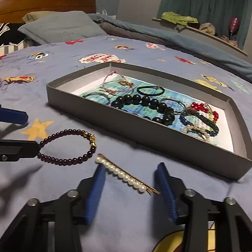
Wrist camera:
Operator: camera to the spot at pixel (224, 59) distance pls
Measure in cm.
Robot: around 82.4 cm
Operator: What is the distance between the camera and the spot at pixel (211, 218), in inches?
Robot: around 2.3 in
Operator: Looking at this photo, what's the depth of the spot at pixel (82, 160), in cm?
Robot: around 13.1 cm
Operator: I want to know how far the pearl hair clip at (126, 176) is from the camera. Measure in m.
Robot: around 0.116 m
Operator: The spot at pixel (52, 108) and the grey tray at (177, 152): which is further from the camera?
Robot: the spot at pixel (52, 108)
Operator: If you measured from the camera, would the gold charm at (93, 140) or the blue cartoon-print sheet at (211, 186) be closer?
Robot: the blue cartoon-print sheet
